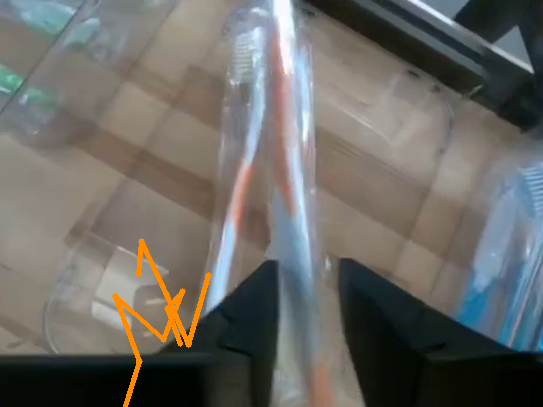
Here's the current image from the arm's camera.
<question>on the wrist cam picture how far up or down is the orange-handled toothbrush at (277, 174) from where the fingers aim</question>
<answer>up: 0.6 centimeters</answer>
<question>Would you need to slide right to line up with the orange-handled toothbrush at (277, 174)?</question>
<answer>no</answer>
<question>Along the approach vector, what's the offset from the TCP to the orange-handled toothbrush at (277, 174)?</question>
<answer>roughly 8.7 centimeters</answer>
